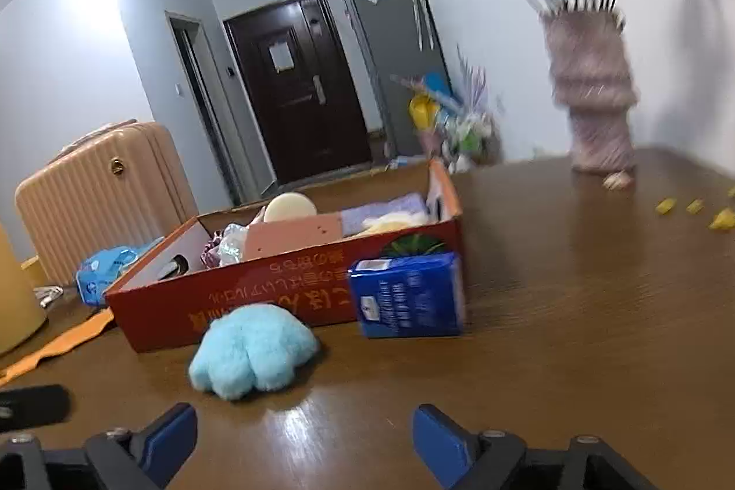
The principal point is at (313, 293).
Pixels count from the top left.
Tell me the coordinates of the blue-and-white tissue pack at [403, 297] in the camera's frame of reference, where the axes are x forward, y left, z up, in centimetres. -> [29.0, -6.5, 0.8]
